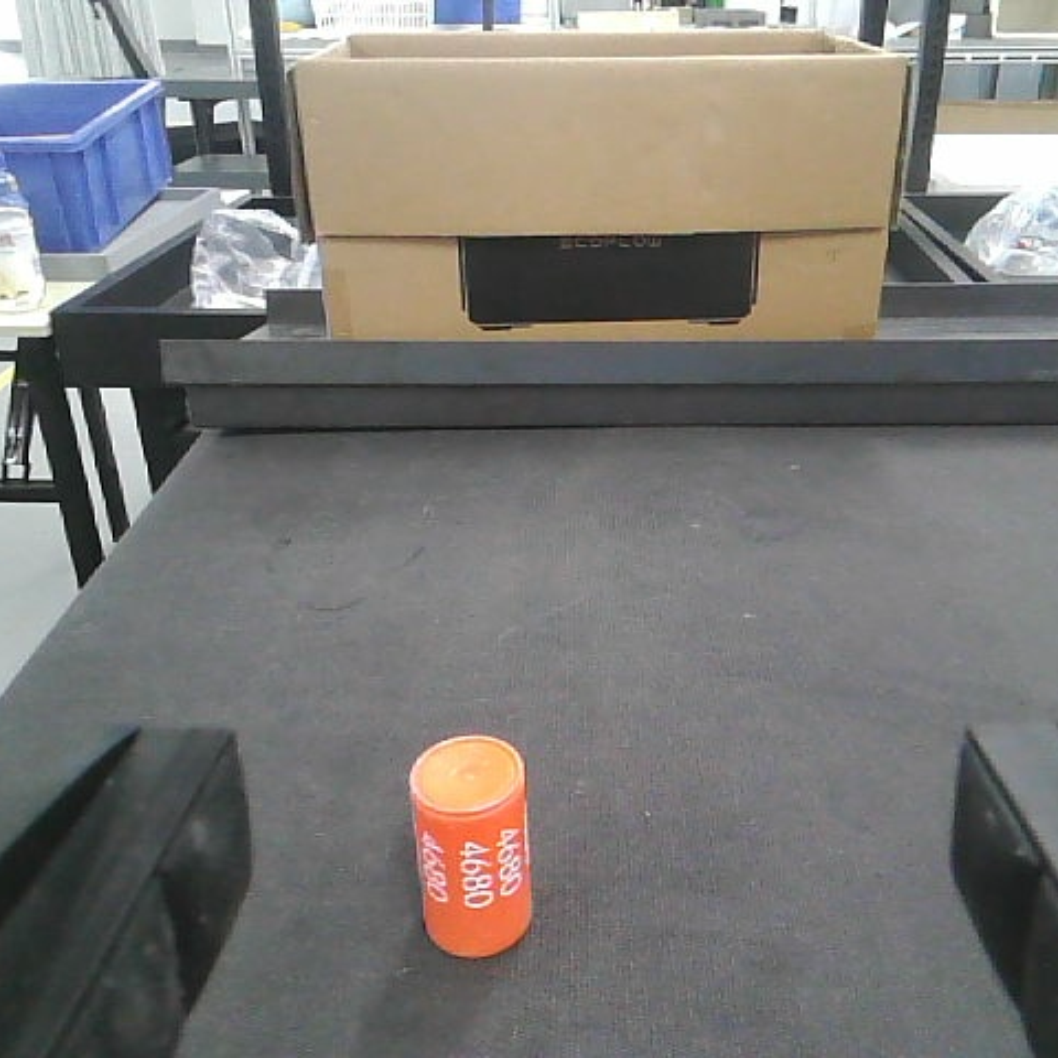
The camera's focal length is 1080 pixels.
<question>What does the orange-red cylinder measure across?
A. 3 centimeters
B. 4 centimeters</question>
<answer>B</answer>
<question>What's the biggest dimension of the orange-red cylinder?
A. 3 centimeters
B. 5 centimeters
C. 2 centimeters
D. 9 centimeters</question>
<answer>D</answer>
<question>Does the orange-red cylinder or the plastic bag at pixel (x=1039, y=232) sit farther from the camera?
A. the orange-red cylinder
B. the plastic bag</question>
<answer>B</answer>
